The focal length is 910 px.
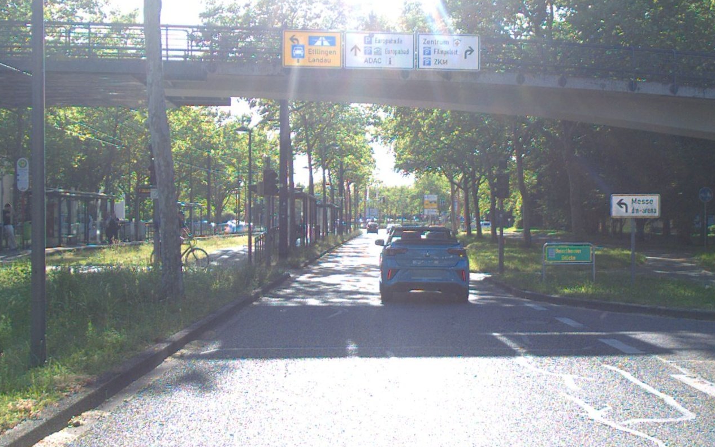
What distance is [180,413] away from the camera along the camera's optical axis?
7.29 metres

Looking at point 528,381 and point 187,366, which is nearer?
point 528,381

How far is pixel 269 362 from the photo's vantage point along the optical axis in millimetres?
9920

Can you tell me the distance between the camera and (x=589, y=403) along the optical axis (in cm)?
767

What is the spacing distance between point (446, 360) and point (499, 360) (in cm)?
57

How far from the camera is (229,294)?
16830 millimetres

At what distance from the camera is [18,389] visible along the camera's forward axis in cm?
735

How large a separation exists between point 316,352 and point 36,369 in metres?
3.50

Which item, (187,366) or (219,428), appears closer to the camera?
(219,428)

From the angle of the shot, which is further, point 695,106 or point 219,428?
point 695,106

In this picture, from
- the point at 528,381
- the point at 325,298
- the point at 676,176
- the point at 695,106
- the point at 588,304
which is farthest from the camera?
the point at 676,176

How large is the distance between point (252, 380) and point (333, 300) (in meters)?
9.35

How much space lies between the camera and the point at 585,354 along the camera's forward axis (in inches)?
413

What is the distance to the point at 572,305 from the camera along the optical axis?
56.5 ft

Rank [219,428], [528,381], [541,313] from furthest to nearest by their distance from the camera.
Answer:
1. [541,313]
2. [528,381]
3. [219,428]

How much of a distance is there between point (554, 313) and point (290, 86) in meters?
13.8

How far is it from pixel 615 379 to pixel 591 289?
9604 mm

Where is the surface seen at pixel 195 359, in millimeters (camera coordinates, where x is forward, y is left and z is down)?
(10365, 1823, 1461)

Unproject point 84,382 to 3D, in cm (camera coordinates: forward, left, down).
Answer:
(779, 231, 129)

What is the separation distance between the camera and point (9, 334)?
9.53 meters

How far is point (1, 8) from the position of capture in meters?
38.4

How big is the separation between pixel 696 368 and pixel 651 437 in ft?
10.5

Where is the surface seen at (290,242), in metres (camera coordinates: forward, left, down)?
(38.98, 2.84, 0.77)
